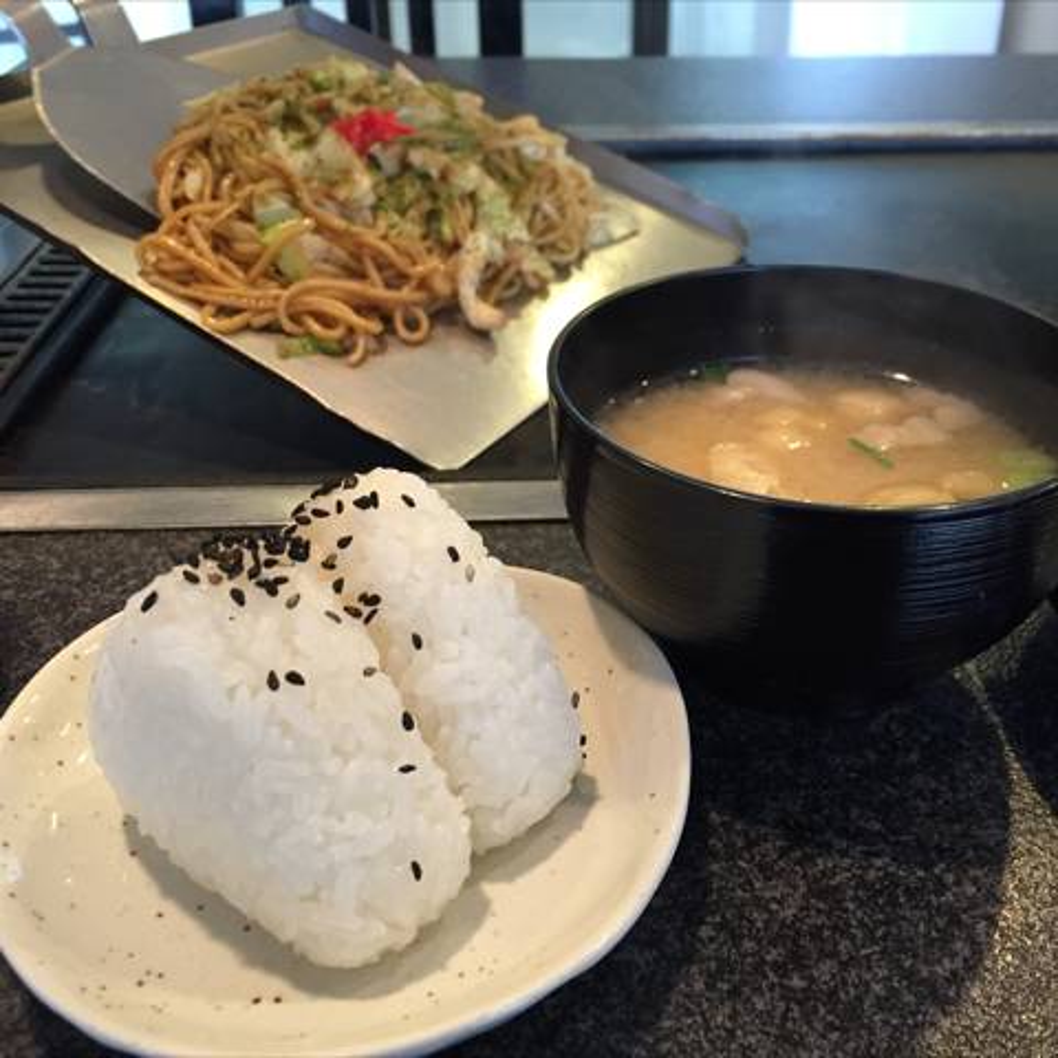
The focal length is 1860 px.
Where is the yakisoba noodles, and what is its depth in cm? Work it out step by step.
Position in the image: (362, 208)
Edges: (159, 212), (622, 217)
Size in pixels = sqrt((622 - 159)^2 + (217 - 212)^2) = 463 px
Physical size ≈ 15.6 cm
Distance from the camera = focal length * physical size / size in pixels = 1860 * 15.6 / 463 = 62.7 cm
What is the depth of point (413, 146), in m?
0.645
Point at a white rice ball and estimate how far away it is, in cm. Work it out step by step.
Position in the image: (276, 759)
Edges: (144, 591), (417, 931)
Size in pixels = sqrt((417 - 144)^2 + (931 - 591)^2) = 436 px
Physical size ≈ 8.3 cm
Distance from the camera = focal length * physical size / size in pixels = 1860 * 8.3 / 436 = 35.4 cm
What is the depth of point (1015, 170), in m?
0.724
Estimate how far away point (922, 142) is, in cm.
74.3
